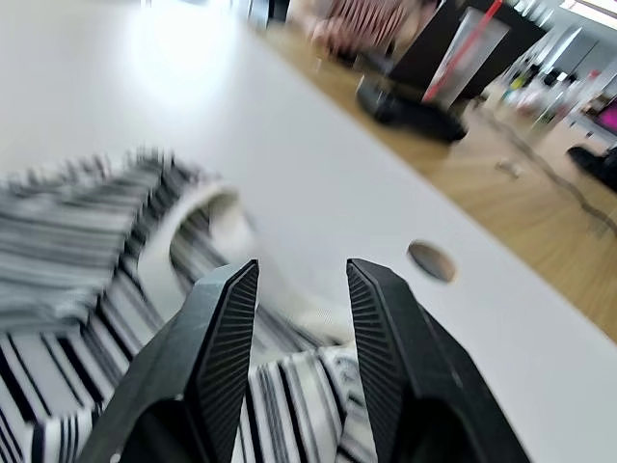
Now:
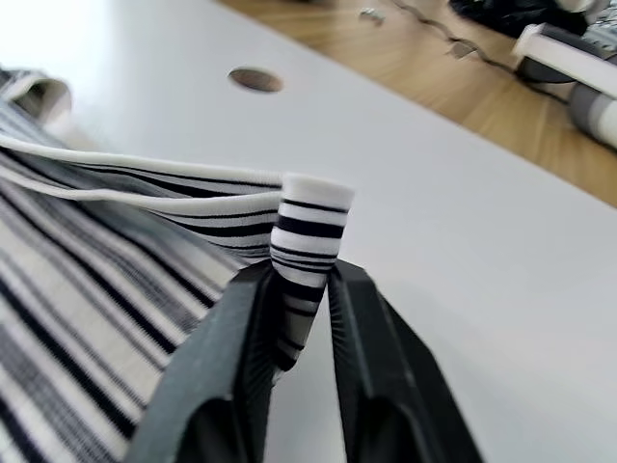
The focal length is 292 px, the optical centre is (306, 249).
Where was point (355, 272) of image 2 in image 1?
on the gripper
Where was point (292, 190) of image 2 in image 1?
moved
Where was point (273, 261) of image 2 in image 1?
moved
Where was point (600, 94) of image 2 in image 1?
out of view
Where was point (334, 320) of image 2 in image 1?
on the gripper
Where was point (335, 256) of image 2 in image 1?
moved
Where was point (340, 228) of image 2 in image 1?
moved
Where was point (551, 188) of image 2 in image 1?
out of view
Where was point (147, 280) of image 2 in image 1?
out of view
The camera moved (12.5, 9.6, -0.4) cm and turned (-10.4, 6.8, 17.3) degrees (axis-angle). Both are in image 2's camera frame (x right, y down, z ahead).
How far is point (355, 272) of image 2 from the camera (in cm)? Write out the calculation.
Match in image 1: it moves with the camera, so can't triangulate
Estimated depth ~ 8.0 cm
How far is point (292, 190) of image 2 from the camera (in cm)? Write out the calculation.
Match in image 1: it moved, so can't triangulate
Estimated depth ~ 7.6 cm
